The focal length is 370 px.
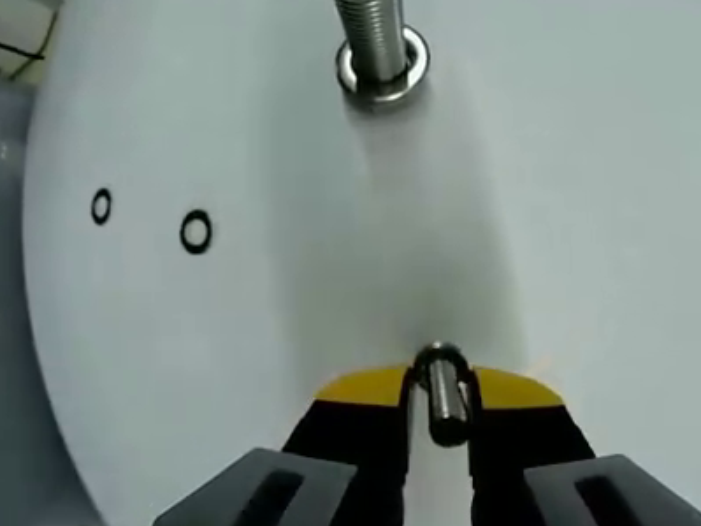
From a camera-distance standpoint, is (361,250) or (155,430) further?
(155,430)

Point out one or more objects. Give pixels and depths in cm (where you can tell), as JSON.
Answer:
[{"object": "white worktop", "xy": [638, 131], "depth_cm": 11.9}, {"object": "small bolt", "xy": [443, 377]}, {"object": "large bolt", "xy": [375, 27], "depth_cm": 9.1}]

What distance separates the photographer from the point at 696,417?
11.0cm

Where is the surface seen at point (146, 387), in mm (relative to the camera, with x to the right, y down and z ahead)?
(-106, 66, 162)

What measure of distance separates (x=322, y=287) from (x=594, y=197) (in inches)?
4.51

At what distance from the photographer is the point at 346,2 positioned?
0.269 ft

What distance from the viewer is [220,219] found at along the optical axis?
154mm

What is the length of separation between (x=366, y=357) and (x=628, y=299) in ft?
0.356

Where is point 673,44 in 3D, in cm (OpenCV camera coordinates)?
(16.3, -10.9, 11.2)

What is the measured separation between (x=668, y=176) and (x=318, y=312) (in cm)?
16.2

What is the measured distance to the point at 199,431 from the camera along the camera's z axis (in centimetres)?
15.6

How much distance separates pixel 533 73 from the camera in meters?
0.129

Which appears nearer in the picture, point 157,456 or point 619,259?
point 619,259

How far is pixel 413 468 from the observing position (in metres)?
0.137

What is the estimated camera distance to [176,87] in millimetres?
162

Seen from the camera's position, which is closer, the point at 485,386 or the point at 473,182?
the point at 485,386

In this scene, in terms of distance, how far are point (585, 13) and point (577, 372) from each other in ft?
0.552

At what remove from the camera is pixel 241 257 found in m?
0.151
